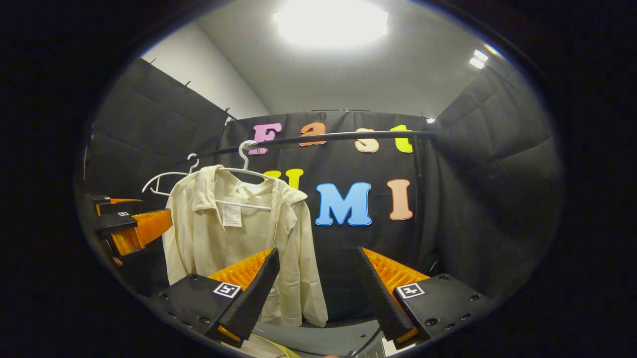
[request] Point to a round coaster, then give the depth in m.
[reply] Round coaster not found.
